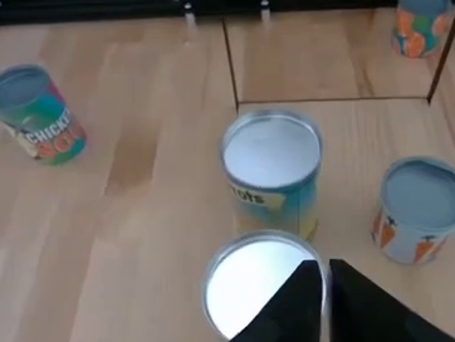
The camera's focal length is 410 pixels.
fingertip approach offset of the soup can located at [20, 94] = 31.5cm
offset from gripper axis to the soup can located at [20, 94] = left: 27.1cm; up: 2.1cm
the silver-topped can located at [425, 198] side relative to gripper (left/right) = right
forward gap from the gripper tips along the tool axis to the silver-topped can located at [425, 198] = 18.6cm
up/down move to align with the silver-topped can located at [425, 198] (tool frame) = down: 4.2cm
